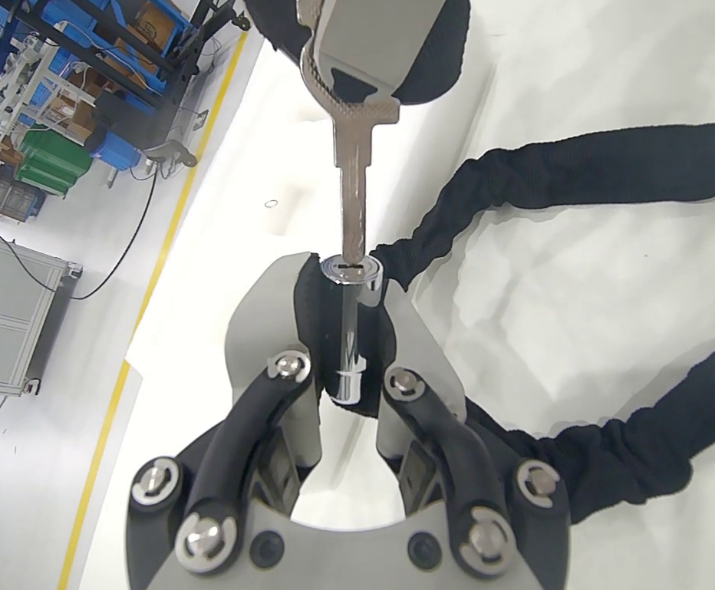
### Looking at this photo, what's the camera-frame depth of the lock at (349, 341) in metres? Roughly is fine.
0.12

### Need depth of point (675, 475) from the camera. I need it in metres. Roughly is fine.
0.12

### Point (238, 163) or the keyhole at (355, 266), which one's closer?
keyhole at (355, 266)

